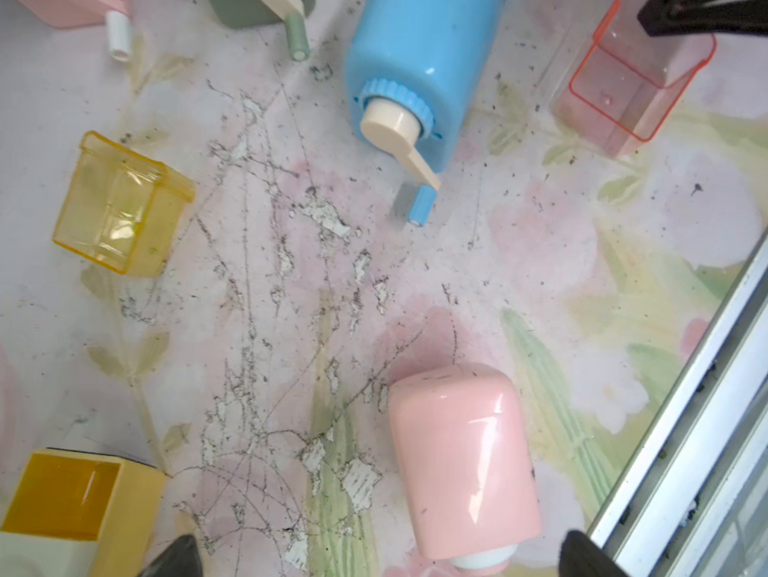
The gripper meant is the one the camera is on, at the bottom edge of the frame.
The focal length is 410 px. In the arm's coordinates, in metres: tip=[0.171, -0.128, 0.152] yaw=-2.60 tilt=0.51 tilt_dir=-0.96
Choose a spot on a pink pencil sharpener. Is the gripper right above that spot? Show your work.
Pink pencil sharpener: pixel (462, 457)
Where the gripper would land: (391, 428)
Error right in the picture ≈ 0.028 m
Error up in the picture ≈ 0.005 m (as if seen from straight overhead; perspective puts the point's pixel below the landing spot)
Picture right, in the arm's axes = (cos(yaw), sin(yaw)) = (cos(-2.60), sin(-2.60)) = (-0.857, -0.516)
Picture up, in the arm's axes = (-sin(yaw), cos(yaw)) = (0.516, -0.857)
Move = error right · picture right + error up · picture up = 0.028 · (-0.857, -0.516) + 0.005 · (0.516, -0.857) = (-0.021, -0.019) m
New position = tip + move = (0.171, -0.128) + (-0.021, -0.019) = (0.150, -0.147) m
Distance to move = √((-0.021)² + (-0.019)²) = 0.028 m
Lined up (within 0.02 m)? 0.028 ≥ 0.02, so no
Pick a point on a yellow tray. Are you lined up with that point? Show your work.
Yellow tray: pixel (120, 206)
Where the gripper would land: (391, 428)
Error right in the picture ≈ -0.161 m
Error up in the picture ≈ 0.124 m
Picture right, in the arm's axes = (cos(yaw), sin(yaw)) = (cos(-2.60), sin(-2.60)) = (-0.857, -0.516)
Picture up, in the arm's axes = (-sin(yaw), cos(yaw)) = (0.516, -0.857)
Move = error right · picture right + error up · picture up = -0.161 · (-0.857, -0.516) + 0.124 · (0.516, -0.857) = (0.202, -0.023) m
New position = tip + move = (0.171, -0.128) + (0.202, -0.023) = (0.373, -0.151) m
Distance to move = √(0.202² + (-0.023)²) = 0.203 m
Lined up (within 0.02 m)? 0.203 ≥ 0.02, so no
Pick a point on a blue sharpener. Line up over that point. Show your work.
Blue sharpener: pixel (426, 57)
Where the gripper would land: (391, 428)
Error right in the picture ≈ 0.016 m
Error up in the picture ≈ 0.148 m
Picture right, in the arm's axes = (cos(yaw), sin(yaw)) = (cos(-2.60), sin(-2.60)) = (-0.857, -0.516)
Picture up, in the arm's axes = (-sin(yaw), cos(yaw)) = (0.516, -0.857)
Move = error right · picture right + error up · picture up = 0.016 · (-0.857, -0.516) + 0.148 · (0.516, -0.857) = (0.063, -0.135) m
New position = tip + move = (0.171, -0.128) + (0.063, -0.135) = (0.234, -0.263) m
Distance to move = √(0.063² + (-0.135)²) = 0.149 m
Lined up already (within 0.02 m)? 0.149 ≥ 0.02, so no
